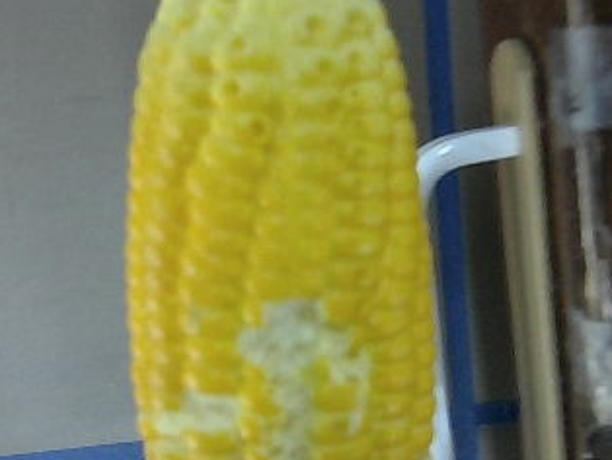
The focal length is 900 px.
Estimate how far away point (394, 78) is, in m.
0.120
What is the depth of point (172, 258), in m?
0.123
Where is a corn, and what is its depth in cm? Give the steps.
Position in the image: (277, 240)
Endpoints: (129, 241), (423, 231)
Size in pixels = √((423 - 129)² + (241 - 231)²) = 294 px
Physical size ≈ 4.1 cm
Depth = focal length · physical size / size in pixels = 900 · 4.1 / 294 = 12.6 cm
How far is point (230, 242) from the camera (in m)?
0.119
